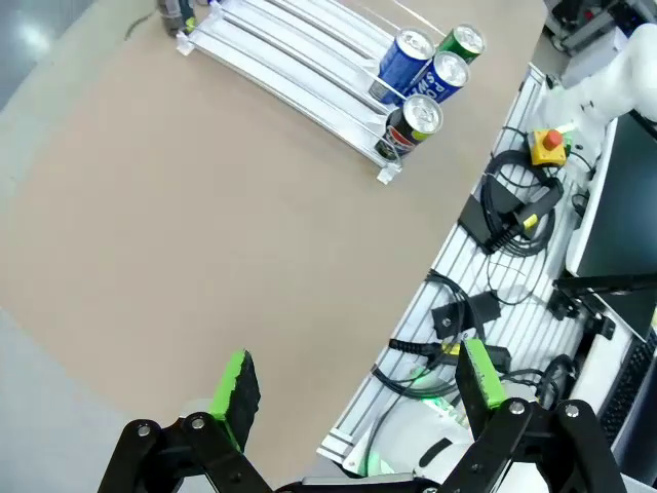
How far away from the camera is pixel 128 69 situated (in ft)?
1.52

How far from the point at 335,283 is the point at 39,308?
0.44 m

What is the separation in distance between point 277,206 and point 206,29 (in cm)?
30.8

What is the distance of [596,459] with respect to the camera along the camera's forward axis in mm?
67

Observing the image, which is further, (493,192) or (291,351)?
(493,192)

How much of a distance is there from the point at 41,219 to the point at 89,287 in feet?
0.43

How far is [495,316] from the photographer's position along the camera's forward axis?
69.6 cm

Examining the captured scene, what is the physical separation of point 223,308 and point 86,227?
0.749ft

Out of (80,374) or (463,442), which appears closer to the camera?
(80,374)

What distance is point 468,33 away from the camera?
0.42 meters

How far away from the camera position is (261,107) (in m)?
0.50

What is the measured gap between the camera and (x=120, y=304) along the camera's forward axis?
44.9 centimetres

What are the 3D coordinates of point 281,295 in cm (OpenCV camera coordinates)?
(-6.2, 5.8, 49.3)

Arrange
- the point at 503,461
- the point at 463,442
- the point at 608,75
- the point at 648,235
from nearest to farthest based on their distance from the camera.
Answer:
the point at 503,461 → the point at 463,442 → the point at 608,75 → the point at 648,235

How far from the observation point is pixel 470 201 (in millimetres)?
710

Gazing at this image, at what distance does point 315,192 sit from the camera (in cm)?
51.1

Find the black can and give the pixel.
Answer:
(178, 13)

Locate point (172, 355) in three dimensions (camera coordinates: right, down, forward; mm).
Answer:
(-208, 140, 459)
